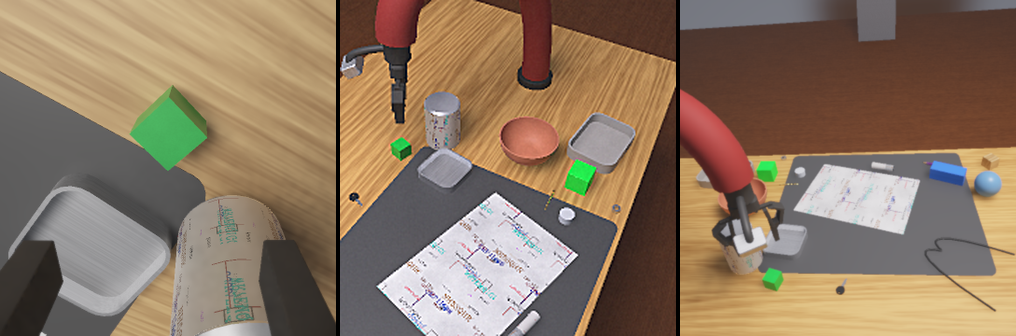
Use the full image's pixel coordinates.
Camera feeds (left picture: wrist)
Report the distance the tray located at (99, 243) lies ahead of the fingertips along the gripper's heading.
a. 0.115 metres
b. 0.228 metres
a.
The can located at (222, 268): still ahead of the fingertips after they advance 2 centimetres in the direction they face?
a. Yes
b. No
a.
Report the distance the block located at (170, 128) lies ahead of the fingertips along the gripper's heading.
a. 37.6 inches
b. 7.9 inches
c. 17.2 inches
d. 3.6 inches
d.
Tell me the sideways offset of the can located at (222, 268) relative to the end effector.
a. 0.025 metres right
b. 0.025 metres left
a.
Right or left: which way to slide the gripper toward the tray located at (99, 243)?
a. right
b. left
b.
